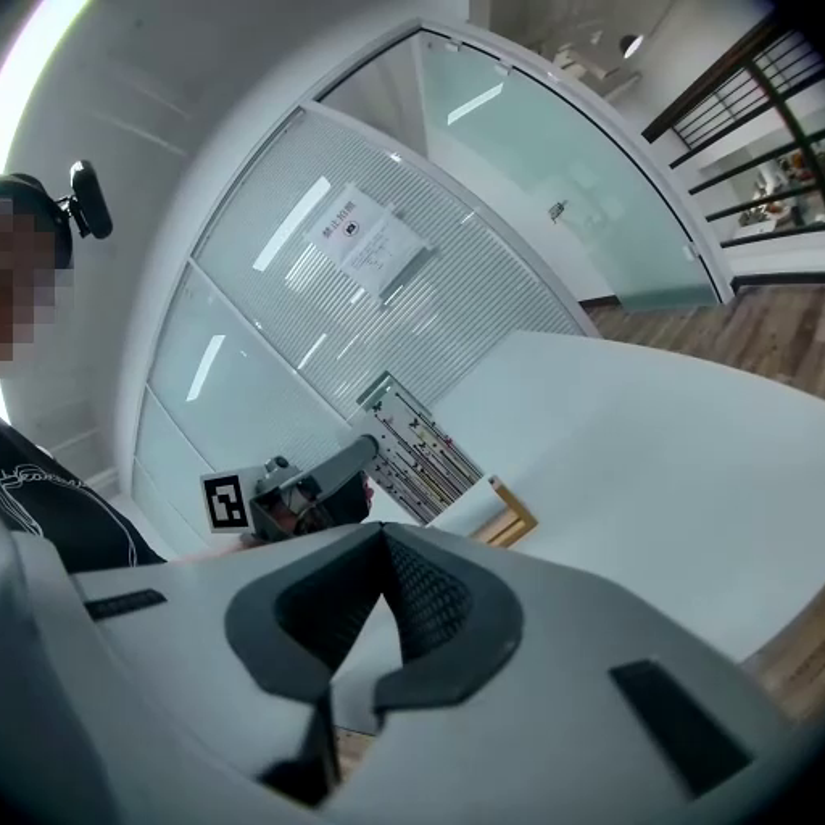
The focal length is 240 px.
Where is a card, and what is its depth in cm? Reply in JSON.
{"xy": [419, 447], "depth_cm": 24.7}
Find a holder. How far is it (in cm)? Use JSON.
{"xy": [511, 514], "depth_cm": 23.3}
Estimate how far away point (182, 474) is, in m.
1.69
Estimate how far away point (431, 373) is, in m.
1.06
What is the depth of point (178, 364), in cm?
135.7
